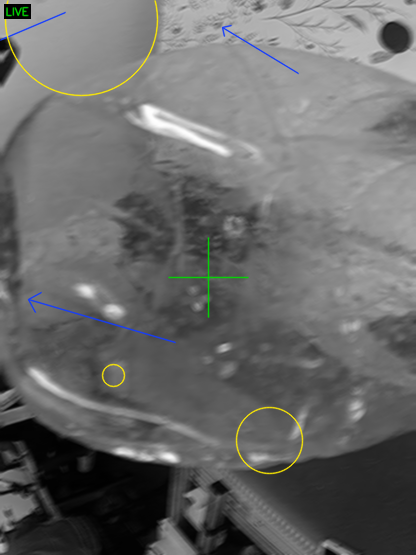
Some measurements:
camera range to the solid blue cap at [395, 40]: 0.3 metres
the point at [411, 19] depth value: 0.3 metres
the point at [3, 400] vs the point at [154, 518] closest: the point at [3, 400]
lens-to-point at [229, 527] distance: 0.7 metres
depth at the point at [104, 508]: 3.0 metres
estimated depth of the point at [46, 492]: 3.0 metres
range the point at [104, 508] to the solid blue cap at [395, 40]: 3.7 metres
